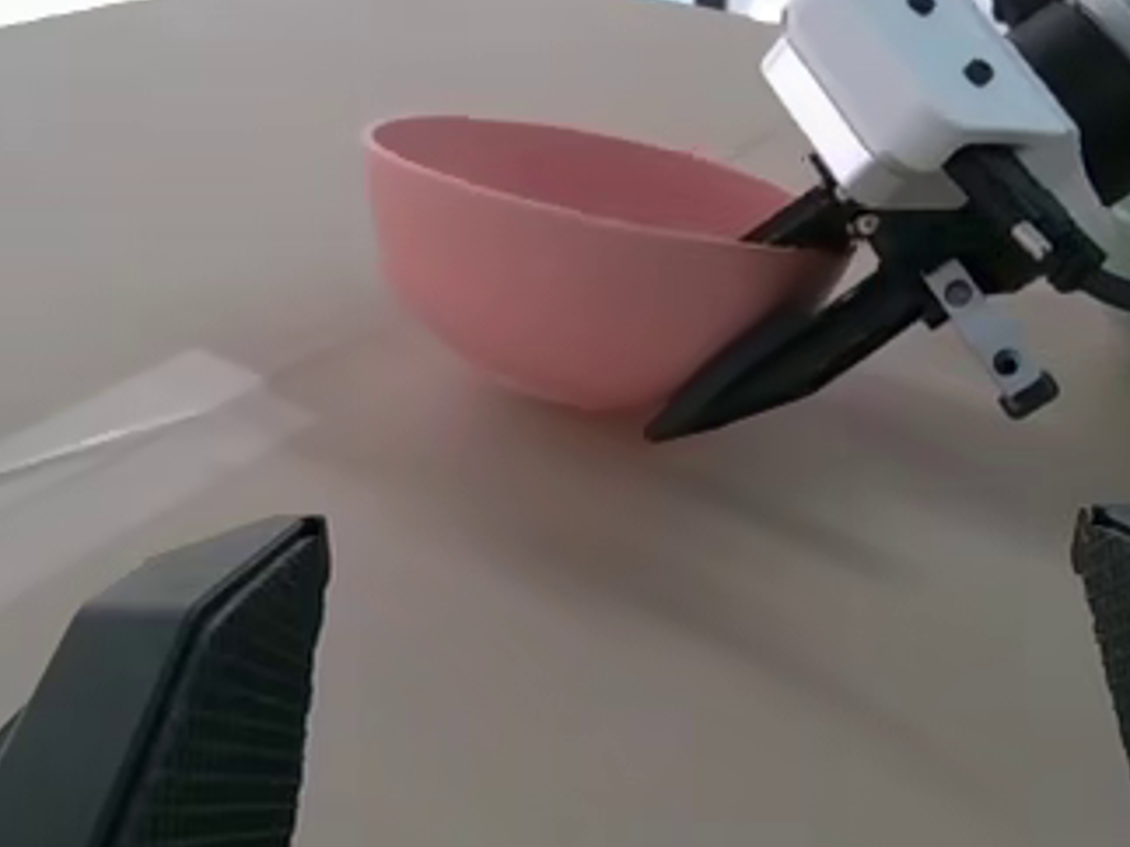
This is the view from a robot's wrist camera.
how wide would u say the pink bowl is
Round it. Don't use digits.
Ten centimetres
